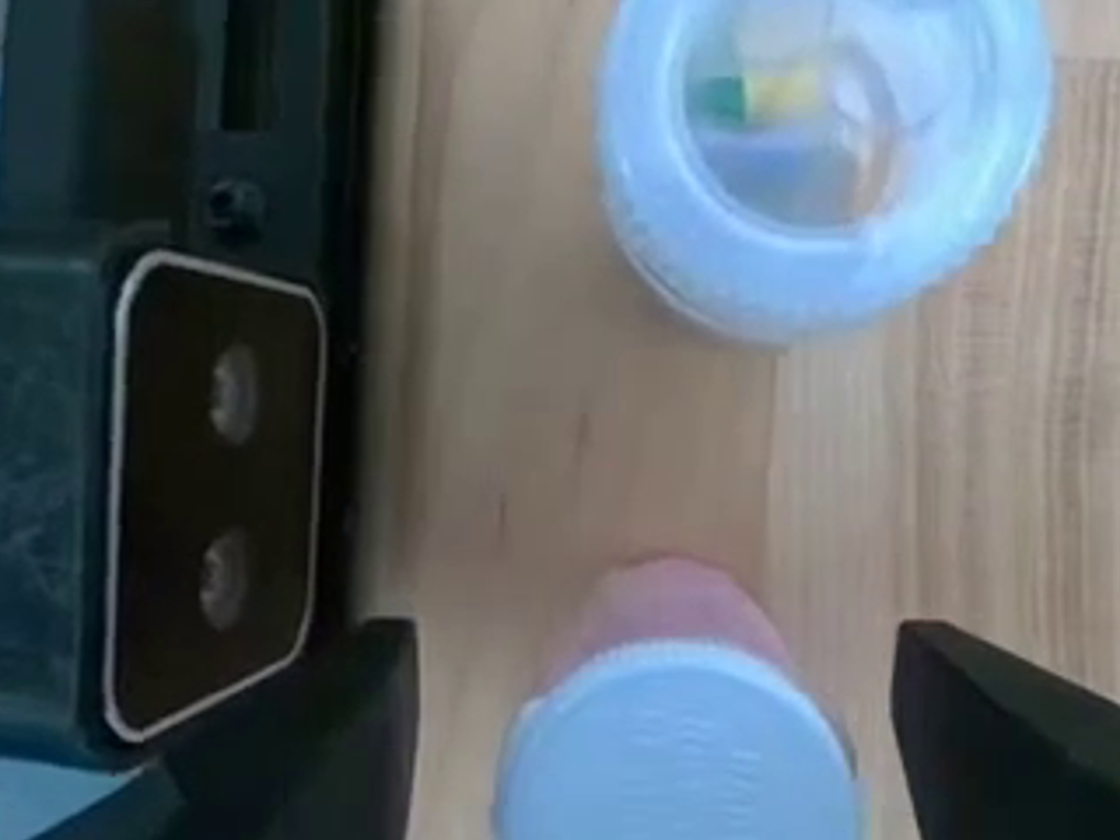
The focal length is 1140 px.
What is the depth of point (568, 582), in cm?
14.2
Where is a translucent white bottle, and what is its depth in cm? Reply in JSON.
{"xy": [831, 57], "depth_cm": 7.6}
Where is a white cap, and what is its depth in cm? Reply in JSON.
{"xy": [677, 796], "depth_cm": 8.0}
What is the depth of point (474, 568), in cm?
14.4
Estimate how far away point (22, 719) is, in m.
0.09
